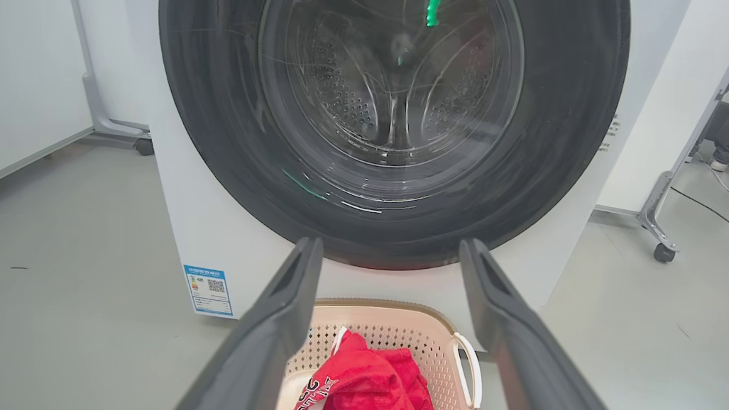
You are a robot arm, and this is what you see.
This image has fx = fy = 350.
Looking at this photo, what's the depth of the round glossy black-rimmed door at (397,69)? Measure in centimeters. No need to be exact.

40

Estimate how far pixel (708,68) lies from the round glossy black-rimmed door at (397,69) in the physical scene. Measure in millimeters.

890

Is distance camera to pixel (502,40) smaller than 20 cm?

No.

